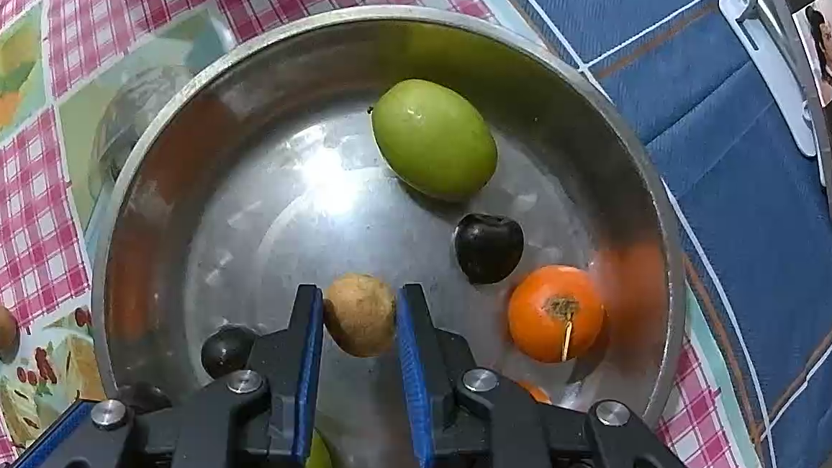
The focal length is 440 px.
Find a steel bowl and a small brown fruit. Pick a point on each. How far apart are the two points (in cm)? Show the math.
Steel bowl: pixel (258, 185), depth ≈ 19.2 cm
Small brown fruit: pixel (358, 302), depth ≈ 12.5 cm
Offset in the image plane ≈ 5.5 cm
Depth offset = 19.2 - 12.5 = 6.7 cm
Total distance = √(offset in the image plane² + depth offset²) = √(5.5² + 6.7²) = 8.7 cm
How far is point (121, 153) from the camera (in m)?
0.209
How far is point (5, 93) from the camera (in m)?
0.239
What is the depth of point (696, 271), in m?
0.153
